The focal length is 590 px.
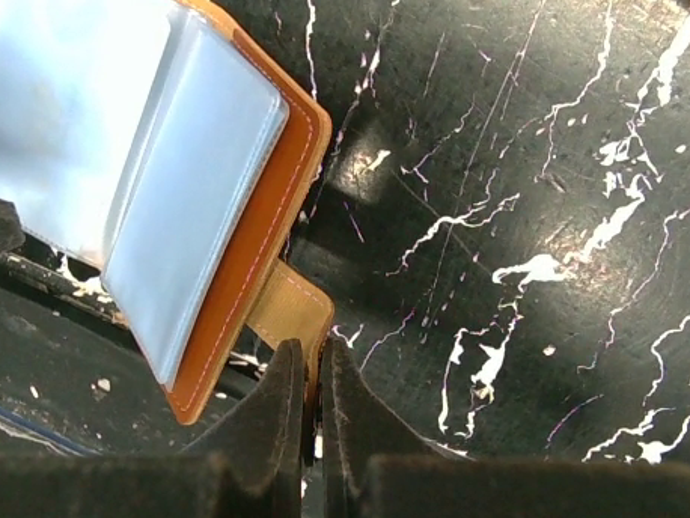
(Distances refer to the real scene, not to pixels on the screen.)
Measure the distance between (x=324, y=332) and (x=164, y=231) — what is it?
62 mm

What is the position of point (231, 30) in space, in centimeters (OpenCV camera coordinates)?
(-3.2, -6.4, 16.6)

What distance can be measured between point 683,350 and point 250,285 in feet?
0.47

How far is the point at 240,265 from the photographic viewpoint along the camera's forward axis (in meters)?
0.15

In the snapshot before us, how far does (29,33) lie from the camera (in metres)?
0.18

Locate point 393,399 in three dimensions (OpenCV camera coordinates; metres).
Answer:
(0.018, 0.052, 0.220)

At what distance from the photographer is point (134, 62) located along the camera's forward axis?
0.18 m

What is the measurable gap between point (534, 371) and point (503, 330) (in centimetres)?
1.9

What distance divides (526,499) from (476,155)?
162mm

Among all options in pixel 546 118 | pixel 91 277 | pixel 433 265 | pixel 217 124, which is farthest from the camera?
pixel 91 277

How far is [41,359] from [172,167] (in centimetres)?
13.0

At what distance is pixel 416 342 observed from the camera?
0.688ft

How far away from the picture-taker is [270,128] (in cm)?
13.8

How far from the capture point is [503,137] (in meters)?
0.18

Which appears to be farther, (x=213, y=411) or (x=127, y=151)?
(x=213, y=411)

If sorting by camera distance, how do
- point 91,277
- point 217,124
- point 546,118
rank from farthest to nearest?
point 91,277 > point 546,118 > point 217,124

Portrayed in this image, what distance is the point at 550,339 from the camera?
0.659 feet

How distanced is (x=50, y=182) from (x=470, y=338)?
0.15 metres

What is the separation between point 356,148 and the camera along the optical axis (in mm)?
190

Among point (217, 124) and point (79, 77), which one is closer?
point (217, 124)

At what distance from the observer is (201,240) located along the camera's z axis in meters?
0.16

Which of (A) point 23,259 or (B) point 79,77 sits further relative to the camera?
(A) point 23,259

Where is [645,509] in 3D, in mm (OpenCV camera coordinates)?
(16, 14, 32)
